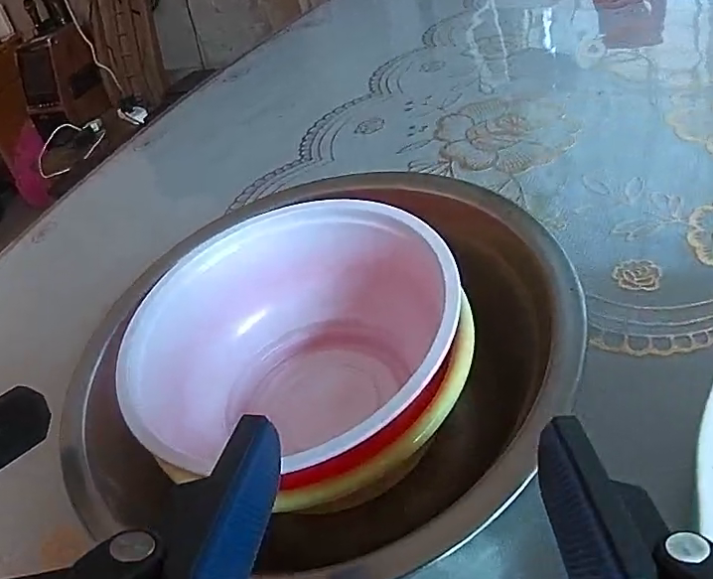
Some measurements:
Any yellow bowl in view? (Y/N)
Y
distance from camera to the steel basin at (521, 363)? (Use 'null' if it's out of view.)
181 mm
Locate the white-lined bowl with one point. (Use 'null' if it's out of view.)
(301, 345)
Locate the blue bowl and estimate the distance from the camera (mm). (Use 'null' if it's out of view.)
null
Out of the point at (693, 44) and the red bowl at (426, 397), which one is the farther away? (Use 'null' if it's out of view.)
The point at (693, 44)
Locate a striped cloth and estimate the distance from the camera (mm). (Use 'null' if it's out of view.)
null
